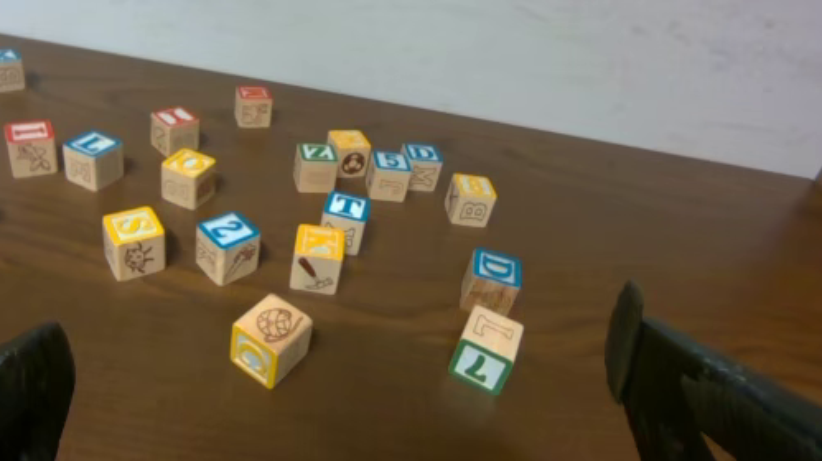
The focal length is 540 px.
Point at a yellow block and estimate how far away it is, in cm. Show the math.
Position in the image: (134, 226)
Endpoints: (107, 230), (157, 220)
Apparent size = sqrt((157 - 107)**2 + (230 - 220)**2) = 51 px
True size ~ 2.9 cm
Distance = focal length * true size / apparent size = 540 * 2.9 / 51 = 30.7 cm
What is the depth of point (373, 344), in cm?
31.4
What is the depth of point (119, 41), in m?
0.606
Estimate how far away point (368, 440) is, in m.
0.262
